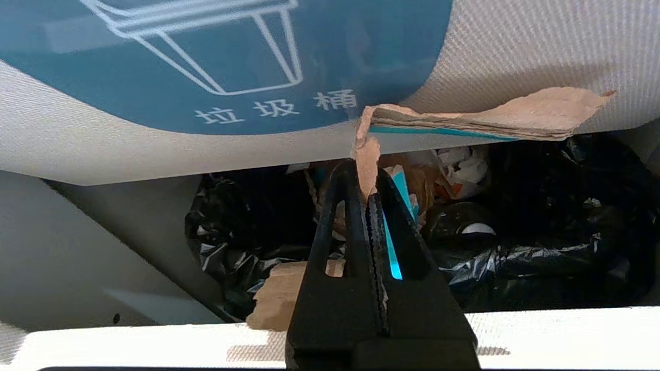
> depth from camera for the surface at x=492, y=341
In inches, please.
5.5
> Tell me the distance between the surface at x=596, y=335 and the surface at x=577, y=338. In inches, please.
0.3
> From where this photo was taken, how far away is the surface at x=106, y=350, in inches?
6.3
> Estimate the real-world distance between the surface at x=593, y=331 and the surface at x=504, y=332. In inches, please.
1.3
> Please determine whether the surface at x=114, y=341 is closer to the camera than the surface at x=577, y=338.
No.
